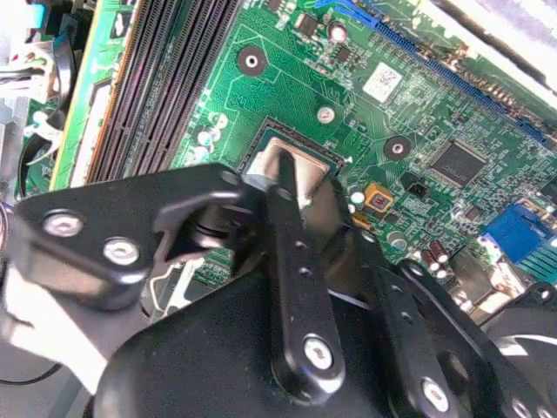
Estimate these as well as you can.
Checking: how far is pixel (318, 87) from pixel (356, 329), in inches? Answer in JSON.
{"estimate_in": 4.1}
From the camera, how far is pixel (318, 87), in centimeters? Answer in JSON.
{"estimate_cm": 14.7}
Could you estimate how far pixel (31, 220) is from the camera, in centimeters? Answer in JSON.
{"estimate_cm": 6.5}
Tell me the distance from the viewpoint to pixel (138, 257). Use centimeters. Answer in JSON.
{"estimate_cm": 6.9}
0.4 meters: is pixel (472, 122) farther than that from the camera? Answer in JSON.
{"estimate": false}
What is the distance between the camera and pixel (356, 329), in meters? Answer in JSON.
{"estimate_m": 0.083}
